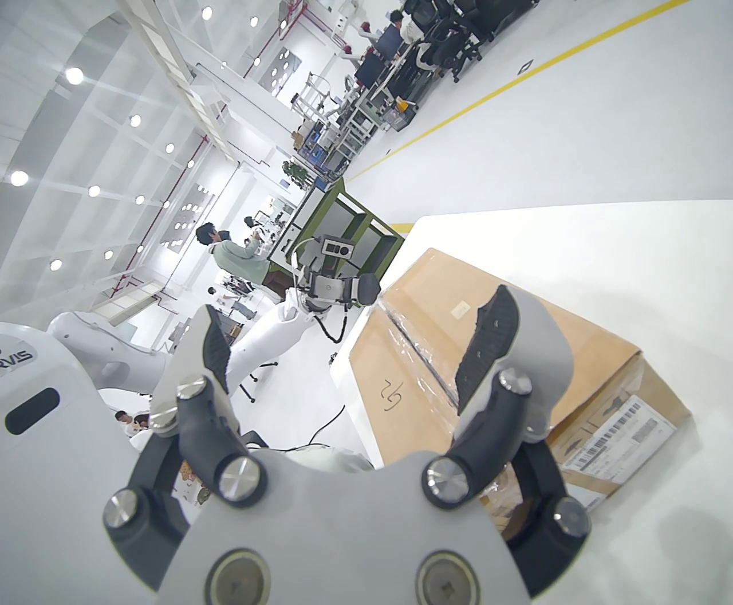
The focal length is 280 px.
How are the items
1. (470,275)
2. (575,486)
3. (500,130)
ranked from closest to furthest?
(575,486), (470,275), (500,130)

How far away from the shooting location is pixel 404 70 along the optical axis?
156.77 inches

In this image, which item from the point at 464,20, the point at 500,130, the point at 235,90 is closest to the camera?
the point at 500,130

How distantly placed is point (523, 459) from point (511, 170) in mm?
1971

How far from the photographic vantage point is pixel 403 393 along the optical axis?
1.089 feet

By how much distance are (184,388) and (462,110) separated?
3.430 meters

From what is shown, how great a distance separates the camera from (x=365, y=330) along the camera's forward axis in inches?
19.33

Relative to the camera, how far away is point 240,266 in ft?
9.093

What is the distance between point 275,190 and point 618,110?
18.508 ft

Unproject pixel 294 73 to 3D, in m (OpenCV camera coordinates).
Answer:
(-1.331, -4.607, 5.578)

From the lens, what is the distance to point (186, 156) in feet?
18.527

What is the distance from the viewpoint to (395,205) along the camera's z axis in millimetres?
2956

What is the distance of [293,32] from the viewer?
17.568 feet

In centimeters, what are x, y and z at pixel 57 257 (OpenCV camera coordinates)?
(-519.8, -57.7, 437.9)

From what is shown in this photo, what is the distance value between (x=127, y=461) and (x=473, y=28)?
4555mm

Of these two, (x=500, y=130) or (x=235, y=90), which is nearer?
(x=500, y=130)

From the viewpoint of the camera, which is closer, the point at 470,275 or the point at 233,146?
the point at 470,275

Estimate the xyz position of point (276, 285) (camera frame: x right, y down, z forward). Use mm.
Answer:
(-894, -57, 3013)

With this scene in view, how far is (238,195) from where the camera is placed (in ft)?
18.729

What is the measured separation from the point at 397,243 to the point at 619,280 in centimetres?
186.2

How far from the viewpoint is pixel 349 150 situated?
18.774 feet

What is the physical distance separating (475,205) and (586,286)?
1573 mm
